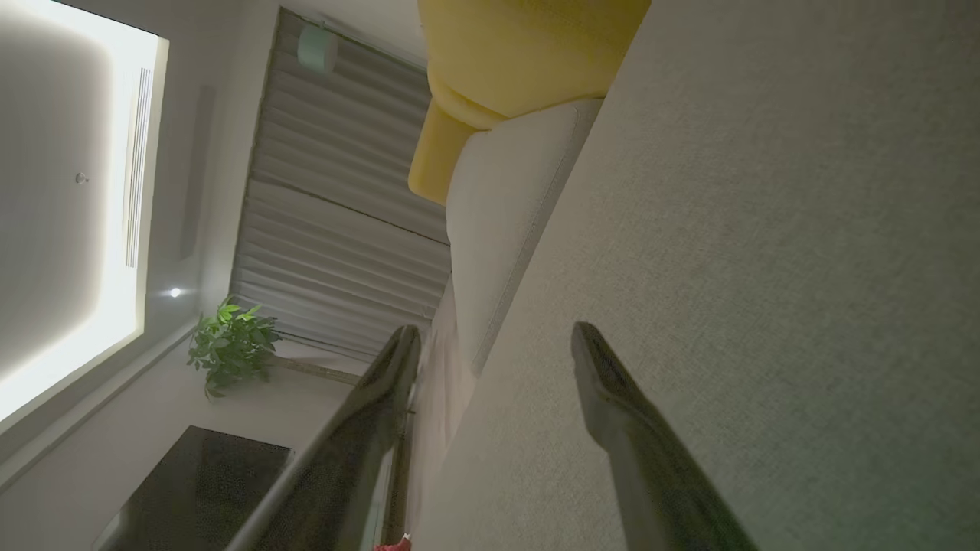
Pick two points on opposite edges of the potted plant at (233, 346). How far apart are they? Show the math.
Physical size ~ 76.3 cm
Endpoints: (219, 397), (244, 312)
Size in the image = sqrt((244 - 219)**2 + (397 - 312)**2) = 89 px
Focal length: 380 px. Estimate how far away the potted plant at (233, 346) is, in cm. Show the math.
Distance = focal length * physical size / size in the image = 380 * 76.3 / 89 = 325.8 cm
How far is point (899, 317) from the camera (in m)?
0.11
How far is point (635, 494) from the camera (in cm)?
6.5
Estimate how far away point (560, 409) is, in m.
0.26
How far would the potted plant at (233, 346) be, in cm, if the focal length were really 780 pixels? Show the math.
Distance = focal length * physical size / size in the image = 780 * 76.3 / 89 = 668.7 cm
